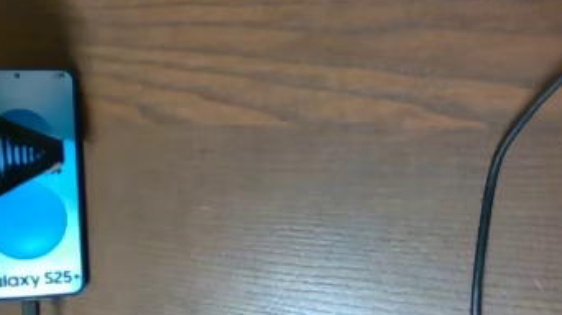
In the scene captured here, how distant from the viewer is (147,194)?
350 millimetres

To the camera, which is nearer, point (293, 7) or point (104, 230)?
point (293, 7)

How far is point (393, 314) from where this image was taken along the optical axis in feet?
0.99

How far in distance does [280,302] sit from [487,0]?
0.20 m

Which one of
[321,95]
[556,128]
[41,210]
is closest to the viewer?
[556,128]

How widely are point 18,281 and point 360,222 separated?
22.9 centimetres

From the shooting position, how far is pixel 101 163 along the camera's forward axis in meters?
0.36

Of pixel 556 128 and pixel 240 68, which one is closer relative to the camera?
pixel 556 128

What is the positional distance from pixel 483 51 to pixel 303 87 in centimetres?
9.7

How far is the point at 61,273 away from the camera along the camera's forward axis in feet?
1.15

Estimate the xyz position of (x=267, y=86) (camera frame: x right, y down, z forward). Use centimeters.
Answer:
(-0.9, -4.2, 32.5)

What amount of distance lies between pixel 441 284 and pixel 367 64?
0.421 feet

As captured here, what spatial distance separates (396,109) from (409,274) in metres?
0.09

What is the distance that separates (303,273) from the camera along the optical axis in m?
0.32

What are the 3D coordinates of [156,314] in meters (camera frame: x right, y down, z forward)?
(-0.084, 0.106, 0.350)

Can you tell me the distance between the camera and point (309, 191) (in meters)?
0.32

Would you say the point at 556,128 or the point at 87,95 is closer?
the point at 556,128

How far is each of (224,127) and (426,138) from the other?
119 mm

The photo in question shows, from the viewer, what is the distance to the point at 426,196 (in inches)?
11.72

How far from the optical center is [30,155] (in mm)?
320

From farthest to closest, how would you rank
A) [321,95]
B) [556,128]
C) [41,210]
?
[41,210] → [321,95] → [556,128]

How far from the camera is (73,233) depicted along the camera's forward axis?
1.160ft

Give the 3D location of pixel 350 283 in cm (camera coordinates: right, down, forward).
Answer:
(4.0, 7.3, 31.0)
